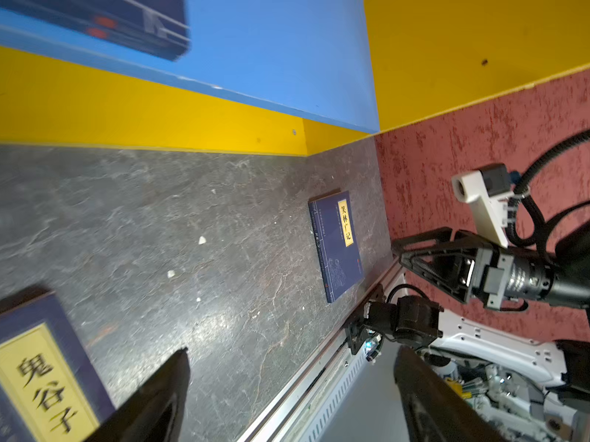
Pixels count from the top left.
A gripper starting at the camera moves straight at a fixed speed. Which of the yellow title label seen at (26, 362) or the navy book seen at (330, 209) takes less time to reach?
Options: the yellow title label | the navy book
the yellow title label
Which of the yellow title label seen at (26, 362) or the navy book seen at (330, 209) has the larger y coordinate if y increases downward in the image?
Options: the navy book | the yellow title label
the yellow title label
Treated as a south-up map, would the yellow title label seen at (26, 362) lie to the south of the navy book seen at (330, 209)?
Options: no | yes
no
Which image half, right or left, should the arm drop a lid in so it is on the other side from the yellow title label seen at (26, 362)?
Options: right | left
right
For a person standing opposite the camera and facing it, which side of the yellow title label seen at (26, 362) is the navy book seen at (330, 209) on from their point of view, left or right?
Options: left | right
left
Is the claim 'the yellow title label seen at (26, 362) is nearer the camera than the navy book seen at (330, 209)' false?
Options: yes | no
no
